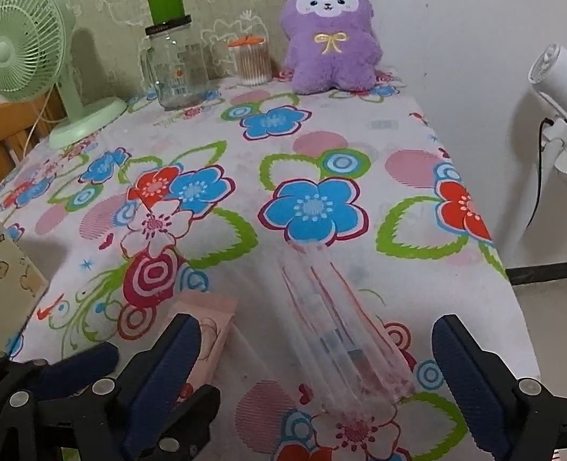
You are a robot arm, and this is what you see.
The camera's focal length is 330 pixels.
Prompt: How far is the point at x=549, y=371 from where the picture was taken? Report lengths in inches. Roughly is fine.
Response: 27 in

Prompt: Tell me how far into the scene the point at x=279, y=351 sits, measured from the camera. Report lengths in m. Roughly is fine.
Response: 0.17 m

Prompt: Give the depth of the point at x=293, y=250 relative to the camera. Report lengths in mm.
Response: 218 mm

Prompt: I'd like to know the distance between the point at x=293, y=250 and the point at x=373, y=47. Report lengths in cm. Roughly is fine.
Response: 35 cm

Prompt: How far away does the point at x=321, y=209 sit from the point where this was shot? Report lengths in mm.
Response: 245 mm

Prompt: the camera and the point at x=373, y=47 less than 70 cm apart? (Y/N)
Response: Y

